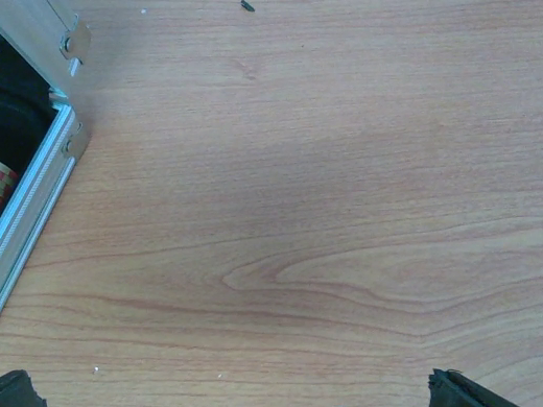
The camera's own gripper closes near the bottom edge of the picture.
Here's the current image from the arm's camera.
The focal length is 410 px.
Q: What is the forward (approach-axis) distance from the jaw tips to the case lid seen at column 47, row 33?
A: 110 mm
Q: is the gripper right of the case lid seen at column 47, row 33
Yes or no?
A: yes
